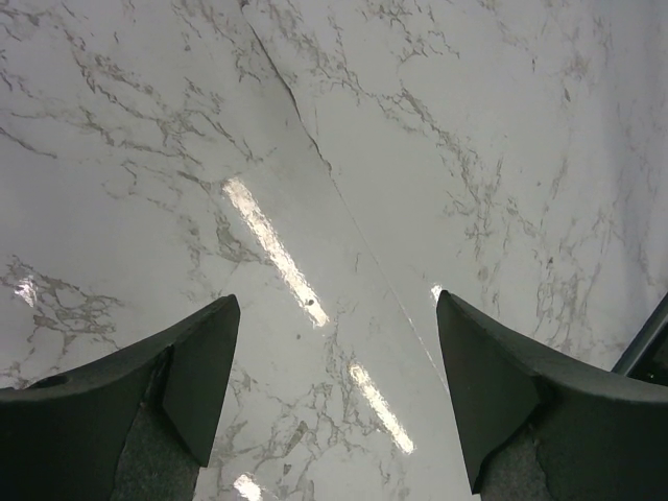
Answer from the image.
Input: Work out how far point (26, 334) is from the camera's viewpoint. Measure in cm. Roughly is fine.
Output: 18 centimetres
Input: What is the distance between the camera and point (431, 191) (cm)? Roughly is fine.
Output: 29 centimetres
Input: From where the camera stands, is point (473, 356) or point (291, 300) closer?
Output: point (473, 356)
Input: What's the spatial distance between point (473, 356) and point (272, 479) (cm)? Roughly is fine.
Output: 21 centimetres
